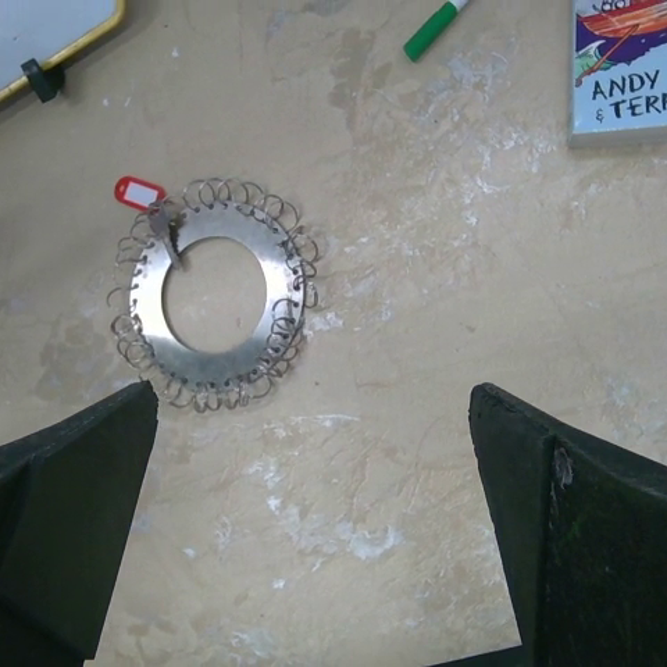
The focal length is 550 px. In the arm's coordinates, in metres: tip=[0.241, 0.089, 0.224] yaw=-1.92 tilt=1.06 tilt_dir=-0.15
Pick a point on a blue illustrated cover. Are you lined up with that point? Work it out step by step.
Blue illustrated cover: pixel (660, 63)
Going straight down, the gripper lands at: (426, 407)
Error right in the image: about 0.140 m
Error up in the image: about 0.188 m
Image right, in the arm's axes = (cos(yaw), sin(yaw)) = (cos(-1.92), sin(-1.92)) = (-0.342, -0.940)
Image up, in the arm's axes = (-sin(yaw), cos(yaw)) = (0.940, -0.342)
Move = error right * image right + error up * image up = 0.140 * (-0.342, -0.940) + 0.188 * (0.940, -0.342) = (0.129, -0.196) m
Goal = tip + move = (0.241, 0.089) + (0.129, -0.196) = (0.370, -0.107) m
Distance to move = sqrt(0.129^2 + (-0.196)^2) = 0.235 m
Lined up (within 0.02 m)? 0.235 >= 0.02, so no
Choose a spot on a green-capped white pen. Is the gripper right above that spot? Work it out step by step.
Green-capped white pen: pixel (435, 28)
Going straight down, the gripper lands at: (426, 407)
Error right in the image: about 0.018 m
Error up in the image: about 0.246 m
Image right, in the arm's axes = (cos(yaw), sin(yaw)) = (cos(-1.92), sin(-1.92)) = (-0.342, -0.940)
Image up, in the arm's axes = (-sin(yaw), cos(yaw)) = (0.940, -0.342)
Move = error right * image right + error up * image up = 0.018 * (-0.342, -0.940) + 0.246 * (0.940, -0.342) = (0.225, -0.101) m
Goal = tip + move = (0.241, 0.089) + (0.225, -0.101) = (0.466, -0.012) m
Distance to move = sqrt(0.225^2 + (-0.101)^2) = 0.247 m
Lined up (within 0.02 m)? 0.247 >= 0.02, so no
